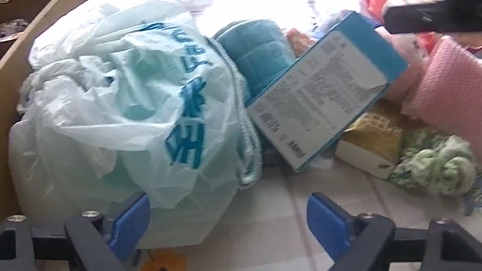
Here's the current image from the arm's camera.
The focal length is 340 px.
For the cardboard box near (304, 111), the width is 7.0 centimetres.
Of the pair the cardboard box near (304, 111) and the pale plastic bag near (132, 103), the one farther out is the cardboard box.
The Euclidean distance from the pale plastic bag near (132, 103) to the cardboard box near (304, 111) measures 14.9 centimetres.
